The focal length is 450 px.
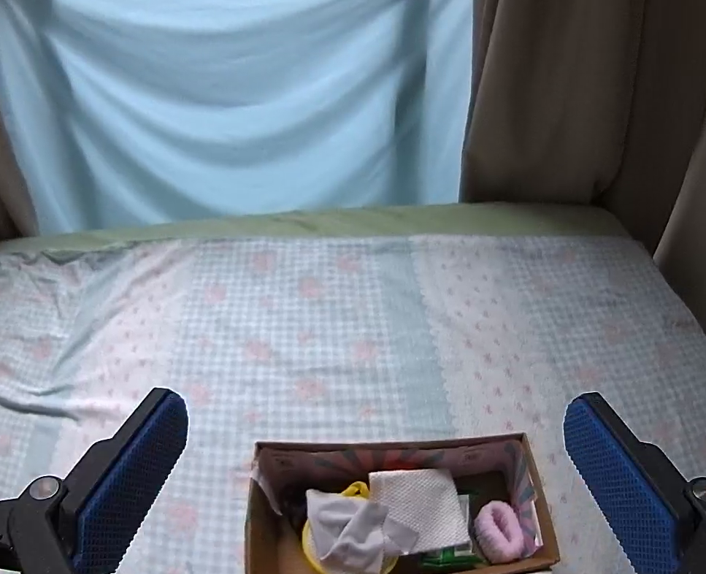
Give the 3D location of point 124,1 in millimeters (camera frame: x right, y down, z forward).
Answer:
(-546, -653, 795)

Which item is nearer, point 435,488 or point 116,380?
point 435,488

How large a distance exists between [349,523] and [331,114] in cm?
91.4

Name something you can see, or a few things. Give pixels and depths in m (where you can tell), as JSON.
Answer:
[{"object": "grey cloth", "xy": [353, 532], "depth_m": 0.429}, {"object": "white textured cloth", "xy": [418, 510], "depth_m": 0.458}, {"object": "light blue cloth", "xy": [232, 75], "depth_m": 0.958}, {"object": "green packet", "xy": [447, 559], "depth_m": 0.440}, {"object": "pink fluffy hair tie", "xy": [499, 528]}]

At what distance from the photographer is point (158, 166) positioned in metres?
1.099

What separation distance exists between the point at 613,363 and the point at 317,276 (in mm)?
547

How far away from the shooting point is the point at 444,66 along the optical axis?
984mm

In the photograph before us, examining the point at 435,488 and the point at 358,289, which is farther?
the point at 358,289

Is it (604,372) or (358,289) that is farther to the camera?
(358,289)

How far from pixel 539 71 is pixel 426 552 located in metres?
0.861

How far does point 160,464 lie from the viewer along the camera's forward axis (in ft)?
0.333

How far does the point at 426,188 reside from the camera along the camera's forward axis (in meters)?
1.215

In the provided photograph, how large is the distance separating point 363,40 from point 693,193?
0.878 m

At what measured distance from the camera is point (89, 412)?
0.610m

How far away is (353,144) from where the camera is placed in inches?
43.88

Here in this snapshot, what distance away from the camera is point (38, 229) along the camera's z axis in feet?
3.459

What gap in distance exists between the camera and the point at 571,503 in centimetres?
50.1

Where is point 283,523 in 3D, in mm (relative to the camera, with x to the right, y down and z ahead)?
(-89, 294, 502)
